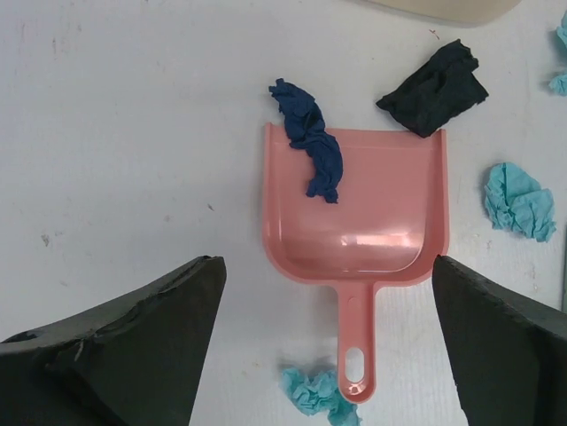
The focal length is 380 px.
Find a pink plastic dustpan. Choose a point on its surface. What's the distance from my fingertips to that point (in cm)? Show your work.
Where the fingertips would meet: pixel (330, 271), depth ≈ 14.9 cm
Pink plastic dustpan: pixel (365, 223), depth ≈ 31.5 cm
Ahead = object depth - fingertip depth = 31.5 - 14.9 = 16.6 cm
Right of the fingertips ≈ 2.7 cm
Down from the fingertips ≈ -1.9 cm
Distance = √(ahead² + right² + down²) = √(16.6² + 2.7² + (-1.9)²) = 16.9 cm
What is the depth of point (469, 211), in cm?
31.8
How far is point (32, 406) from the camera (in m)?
0.058
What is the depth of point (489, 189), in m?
0.306
